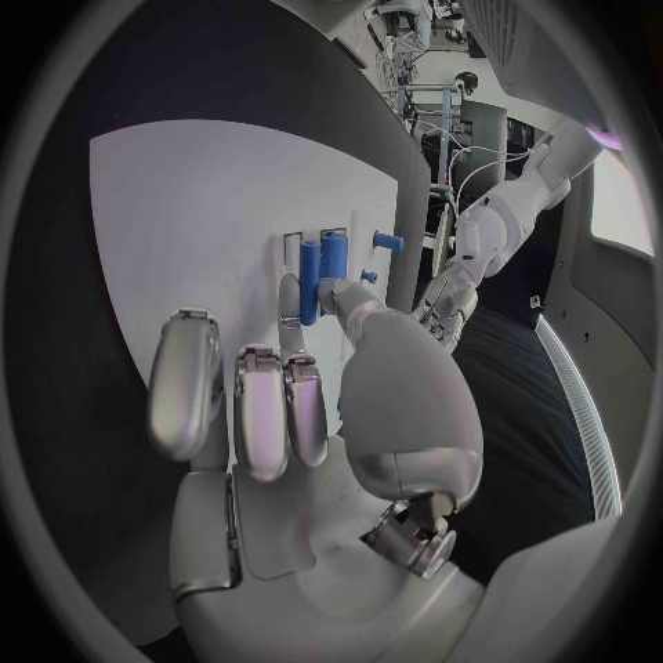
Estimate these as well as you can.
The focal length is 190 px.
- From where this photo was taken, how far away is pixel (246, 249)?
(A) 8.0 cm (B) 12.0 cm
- (B) 12.0 cm
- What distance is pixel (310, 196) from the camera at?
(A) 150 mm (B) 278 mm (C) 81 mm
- (A) 150 mm
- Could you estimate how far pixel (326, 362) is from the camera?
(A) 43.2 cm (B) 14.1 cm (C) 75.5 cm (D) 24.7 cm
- (D) 24.7 cm
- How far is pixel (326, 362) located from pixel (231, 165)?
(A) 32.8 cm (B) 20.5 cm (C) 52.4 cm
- (B) 20.5 cm
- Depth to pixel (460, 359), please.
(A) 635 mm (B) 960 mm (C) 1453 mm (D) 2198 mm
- (C) 1453 mm
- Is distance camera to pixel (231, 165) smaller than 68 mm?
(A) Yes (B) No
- (B) No
